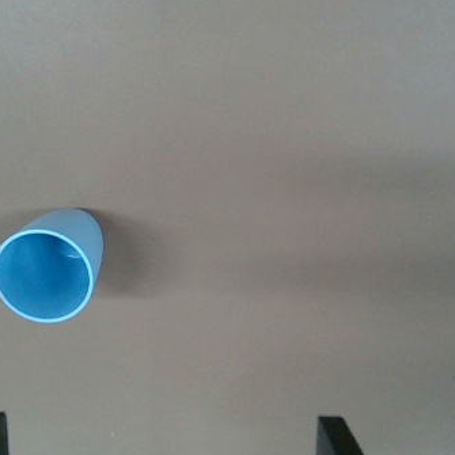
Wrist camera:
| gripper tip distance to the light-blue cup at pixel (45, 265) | 34.1 centimeters |
